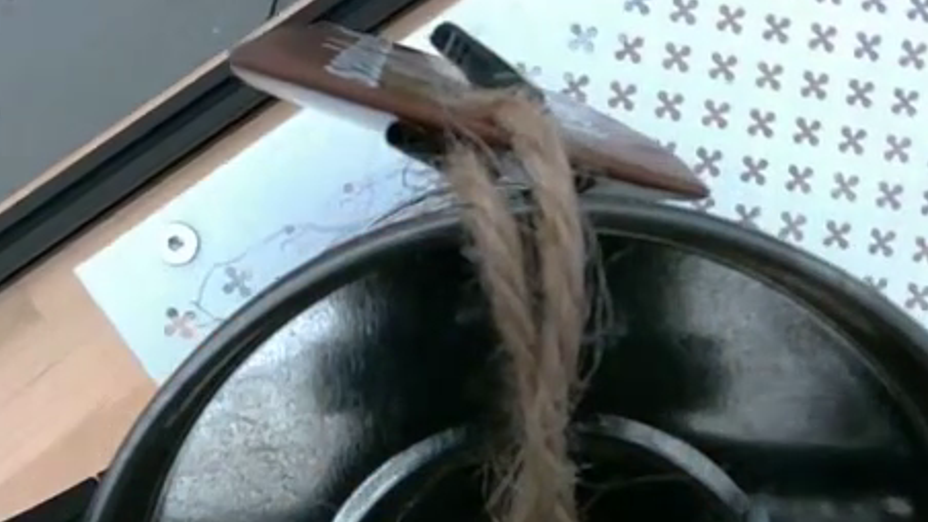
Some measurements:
What planar nudge makes the fingers point straight at the white perforated board near <838, 105>?
1. left: 8.4 cm and up: 4.4 cm
2. right: 8.4 cm and down: 4.4 cm
3. left: 8.4 cm and down: 4.4 cm
4. right: 8.4 cm and up: 4.4 cm
4
Along the gripper's pointing direction, would the white perforated board near <838, 105> lie beyond a 10 cm advance?
1. Yes
2. No
2
